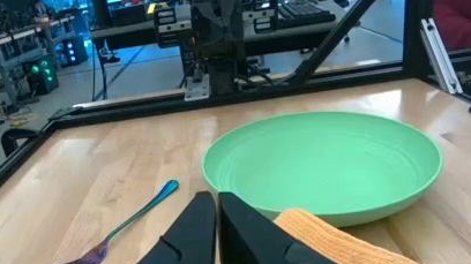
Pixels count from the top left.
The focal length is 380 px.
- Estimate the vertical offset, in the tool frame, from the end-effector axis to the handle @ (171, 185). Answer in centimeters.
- It's 15.6 centimeters down.
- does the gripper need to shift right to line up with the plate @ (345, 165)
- Yes.
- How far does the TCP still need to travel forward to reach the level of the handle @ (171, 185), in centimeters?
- Around 34.2 centimeters forward.
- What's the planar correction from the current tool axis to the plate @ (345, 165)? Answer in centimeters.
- You'd move 18.0 centimeters right and 11.5 centimeters down.
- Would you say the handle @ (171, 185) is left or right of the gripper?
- Easy: left.
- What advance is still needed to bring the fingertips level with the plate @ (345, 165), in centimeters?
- Approx. 31.0 centimeters.
